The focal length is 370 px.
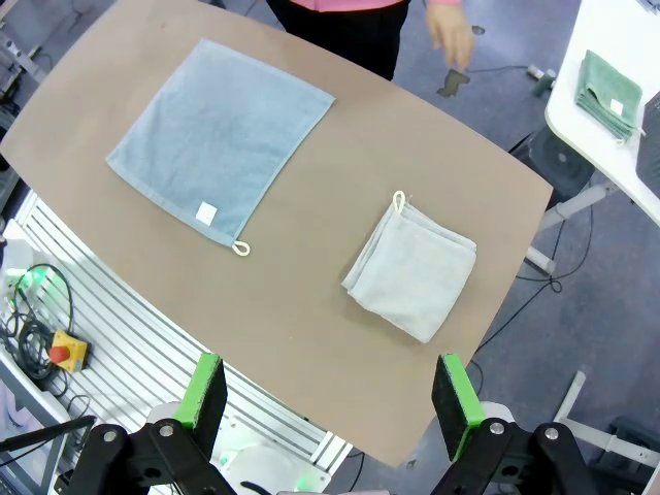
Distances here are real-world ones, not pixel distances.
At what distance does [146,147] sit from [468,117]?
1483 mm

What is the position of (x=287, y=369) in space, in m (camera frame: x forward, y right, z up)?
(0.585, -0.073, -0.186)

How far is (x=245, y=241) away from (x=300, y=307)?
0.476 feet

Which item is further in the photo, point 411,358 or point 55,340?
point 55,340

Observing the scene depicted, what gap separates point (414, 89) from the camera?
1.657m

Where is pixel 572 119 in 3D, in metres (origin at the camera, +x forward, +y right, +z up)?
(0.672, 0.536, 0.302)

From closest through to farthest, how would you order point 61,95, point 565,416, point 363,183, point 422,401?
point 422,401 < point 363,183 < point 61,95 < point 565,416

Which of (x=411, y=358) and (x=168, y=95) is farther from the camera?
(x=168, y=95)

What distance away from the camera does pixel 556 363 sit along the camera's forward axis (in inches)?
55.83

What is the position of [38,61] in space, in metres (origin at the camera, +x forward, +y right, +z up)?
(1.767, -2.065, 1.362)

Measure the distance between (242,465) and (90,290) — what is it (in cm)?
52.4

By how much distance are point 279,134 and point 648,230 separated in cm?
201.3

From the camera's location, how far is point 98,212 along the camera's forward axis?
63.5 centimetres

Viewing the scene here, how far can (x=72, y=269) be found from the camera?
754 mm

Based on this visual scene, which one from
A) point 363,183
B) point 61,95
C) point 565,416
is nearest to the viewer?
point 363,183

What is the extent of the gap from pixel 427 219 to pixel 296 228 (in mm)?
223

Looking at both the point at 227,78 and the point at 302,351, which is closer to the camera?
the point at 302,351

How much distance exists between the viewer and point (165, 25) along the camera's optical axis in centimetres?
72.0

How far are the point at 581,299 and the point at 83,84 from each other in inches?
79.46

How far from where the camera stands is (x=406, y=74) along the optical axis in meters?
1.671

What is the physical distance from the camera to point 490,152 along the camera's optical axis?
651 millimetres

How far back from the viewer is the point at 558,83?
0.690 m

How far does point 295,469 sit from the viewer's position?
25.89 inches
